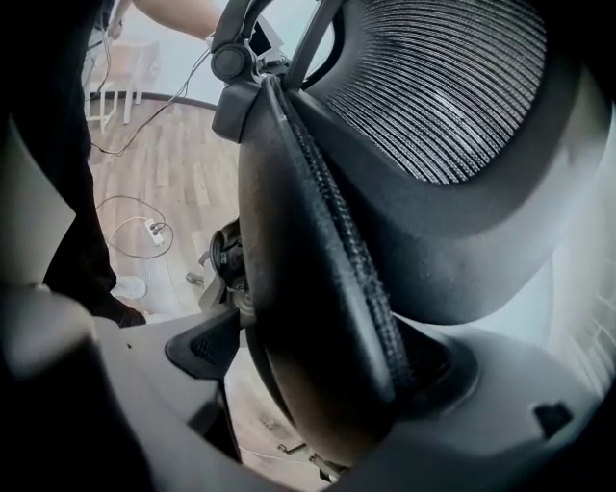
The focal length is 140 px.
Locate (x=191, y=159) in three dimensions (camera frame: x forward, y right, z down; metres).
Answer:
(0.942, -1.023, -0.733)

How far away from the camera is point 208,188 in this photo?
3.232 feet

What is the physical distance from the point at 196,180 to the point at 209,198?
203mm

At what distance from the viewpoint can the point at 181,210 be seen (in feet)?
2.559

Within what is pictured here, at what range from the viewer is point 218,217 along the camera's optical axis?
967 mm

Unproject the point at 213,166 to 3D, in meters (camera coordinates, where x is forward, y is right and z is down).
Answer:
(1.088, -0.874, -0.700)

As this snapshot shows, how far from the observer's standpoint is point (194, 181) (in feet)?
3.015

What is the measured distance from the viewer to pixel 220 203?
102.5 centimetres

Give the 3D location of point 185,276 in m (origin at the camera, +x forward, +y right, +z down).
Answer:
(0.682, -0.720, 0.190)

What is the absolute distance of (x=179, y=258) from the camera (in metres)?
0.684

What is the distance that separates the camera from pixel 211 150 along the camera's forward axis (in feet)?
3.697

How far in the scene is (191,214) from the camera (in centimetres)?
82.4

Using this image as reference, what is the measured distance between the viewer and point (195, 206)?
0.868 m
